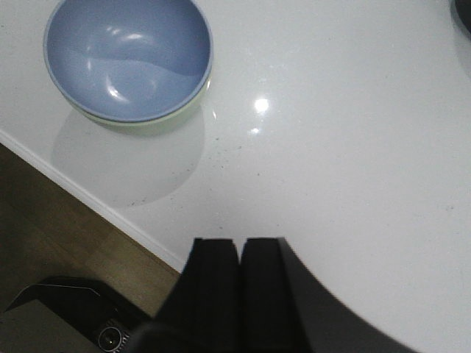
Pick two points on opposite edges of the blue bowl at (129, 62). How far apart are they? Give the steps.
Real span ≈ 13.0 cm
Edges: (45, 61), (211, 61)
Span in pixels = 211 - 45 = 166 px
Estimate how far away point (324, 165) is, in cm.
34.6
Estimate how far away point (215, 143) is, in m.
0.350
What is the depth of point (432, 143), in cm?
36.0
